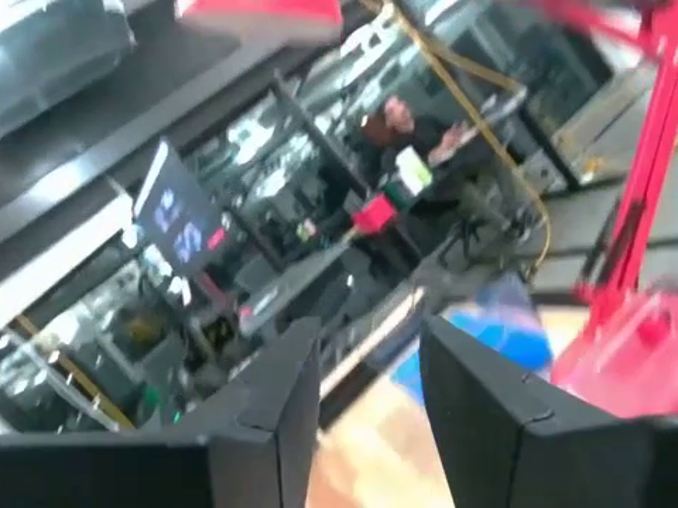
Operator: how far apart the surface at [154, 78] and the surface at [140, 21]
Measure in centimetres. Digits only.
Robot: 46.2
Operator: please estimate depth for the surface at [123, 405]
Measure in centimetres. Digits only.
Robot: 345.0
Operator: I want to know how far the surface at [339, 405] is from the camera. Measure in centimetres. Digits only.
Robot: 74.3
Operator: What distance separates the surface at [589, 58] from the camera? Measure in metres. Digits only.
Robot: 4.187
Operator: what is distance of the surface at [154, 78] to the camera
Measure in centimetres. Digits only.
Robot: 356.7
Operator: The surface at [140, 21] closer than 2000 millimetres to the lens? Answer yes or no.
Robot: no
